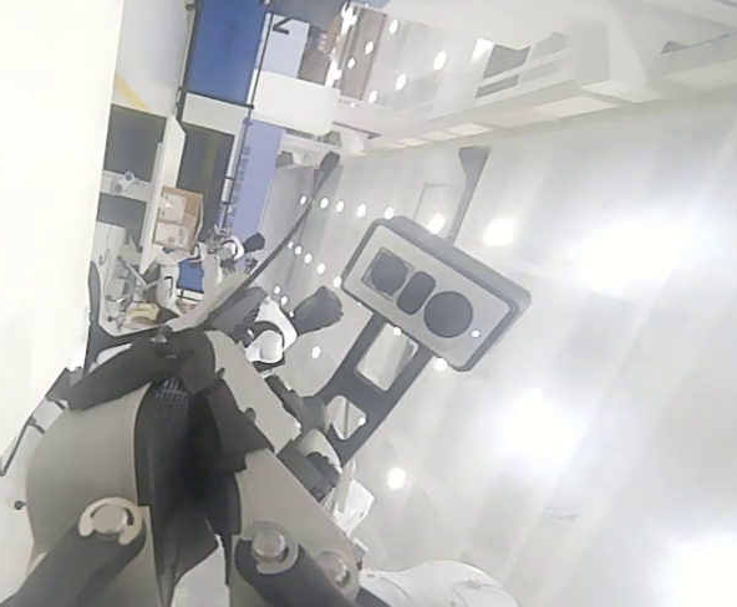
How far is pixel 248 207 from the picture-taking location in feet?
21.13

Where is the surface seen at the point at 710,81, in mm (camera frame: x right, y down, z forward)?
(2334, -1526, 5420)

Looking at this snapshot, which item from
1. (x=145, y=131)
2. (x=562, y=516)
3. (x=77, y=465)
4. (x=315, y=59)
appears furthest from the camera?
(x=315, y=59)

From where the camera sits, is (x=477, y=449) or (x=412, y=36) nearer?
(x=477, y=449)

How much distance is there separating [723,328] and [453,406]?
7.055 feet

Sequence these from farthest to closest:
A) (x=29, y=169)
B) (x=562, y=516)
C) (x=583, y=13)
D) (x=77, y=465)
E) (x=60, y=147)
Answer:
(x=583, y=13) > (x=562, y=516) > (x=60, y=147) > (x=29, y=169) > (x=77, y=465)

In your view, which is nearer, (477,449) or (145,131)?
(145,131)

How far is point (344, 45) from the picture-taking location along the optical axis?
6817 mm

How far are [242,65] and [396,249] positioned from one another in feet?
19.59

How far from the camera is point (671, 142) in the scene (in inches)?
217.66

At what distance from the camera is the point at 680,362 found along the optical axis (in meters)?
4.92

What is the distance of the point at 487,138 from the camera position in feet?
22.69

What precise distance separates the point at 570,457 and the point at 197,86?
4.78 metres

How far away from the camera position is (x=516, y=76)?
6.25 meters

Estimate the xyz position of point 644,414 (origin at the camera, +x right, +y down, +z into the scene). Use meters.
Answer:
(1.976, 0.928, 4.951)

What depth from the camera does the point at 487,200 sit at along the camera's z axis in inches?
262.95

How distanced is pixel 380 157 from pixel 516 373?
10.831 feet

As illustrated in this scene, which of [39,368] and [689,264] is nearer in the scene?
[39,368]

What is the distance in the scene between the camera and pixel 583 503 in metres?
5.00

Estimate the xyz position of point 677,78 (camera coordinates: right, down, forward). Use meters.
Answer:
(2.151, -1.586, 5.477)

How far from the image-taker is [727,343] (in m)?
4.77

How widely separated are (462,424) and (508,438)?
55.6 cm
